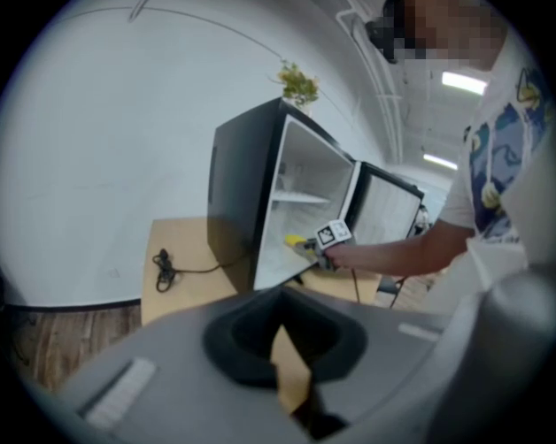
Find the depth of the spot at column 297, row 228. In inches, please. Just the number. 26.3
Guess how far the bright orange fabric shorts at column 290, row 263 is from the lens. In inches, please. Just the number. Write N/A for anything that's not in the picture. N/A
